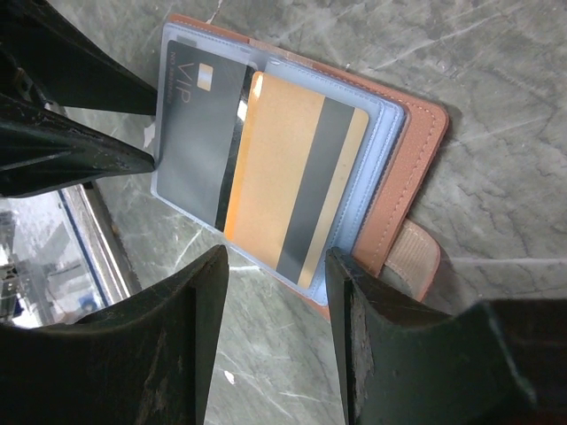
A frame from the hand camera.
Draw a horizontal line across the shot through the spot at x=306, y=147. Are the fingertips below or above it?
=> Below.
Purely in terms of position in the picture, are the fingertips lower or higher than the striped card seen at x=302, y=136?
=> Lower.
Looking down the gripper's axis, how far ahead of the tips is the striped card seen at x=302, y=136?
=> About 1.2 in.
